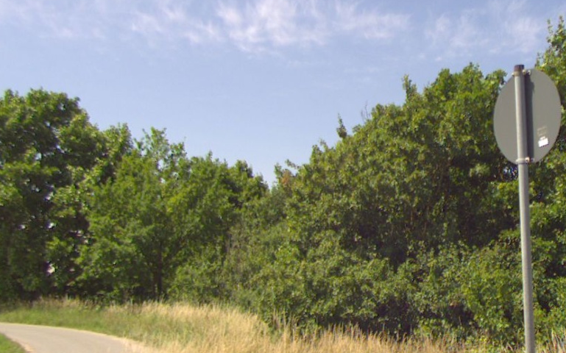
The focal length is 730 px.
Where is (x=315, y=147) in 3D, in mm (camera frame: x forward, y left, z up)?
(23261, -1061, 872)

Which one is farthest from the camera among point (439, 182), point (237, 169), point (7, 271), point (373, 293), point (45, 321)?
point (237, 169)

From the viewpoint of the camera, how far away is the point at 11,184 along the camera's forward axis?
121 ft

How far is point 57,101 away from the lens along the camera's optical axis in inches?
1659

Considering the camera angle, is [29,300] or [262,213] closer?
[262,213]

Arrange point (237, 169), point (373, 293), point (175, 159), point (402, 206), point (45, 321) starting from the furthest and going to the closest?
1. point (237, 169)
2. point (175, 159)
3. point (45, 321)
4. point (402, 206)
5. point (373, 293)

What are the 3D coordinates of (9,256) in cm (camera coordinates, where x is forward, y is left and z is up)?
(3792, 1344, -392)

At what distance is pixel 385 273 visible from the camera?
1686cm

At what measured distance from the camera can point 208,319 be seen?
21462 mm

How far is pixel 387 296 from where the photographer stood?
52.2 feet

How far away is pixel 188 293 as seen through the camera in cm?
2912

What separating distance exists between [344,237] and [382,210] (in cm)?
148

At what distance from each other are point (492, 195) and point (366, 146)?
11.3 ft

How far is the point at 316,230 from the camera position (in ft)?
72.4

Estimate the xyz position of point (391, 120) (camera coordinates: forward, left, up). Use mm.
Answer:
(18889, -2842, 1384)

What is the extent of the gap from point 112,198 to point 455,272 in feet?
70.2

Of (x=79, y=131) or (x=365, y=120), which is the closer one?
(x=365, y=120)

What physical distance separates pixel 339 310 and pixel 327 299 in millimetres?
387

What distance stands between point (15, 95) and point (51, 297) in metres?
10.5

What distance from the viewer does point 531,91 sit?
15.3ft

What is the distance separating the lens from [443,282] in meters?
15.9

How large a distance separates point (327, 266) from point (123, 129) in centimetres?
2698

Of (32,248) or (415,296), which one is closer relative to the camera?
(415,296)
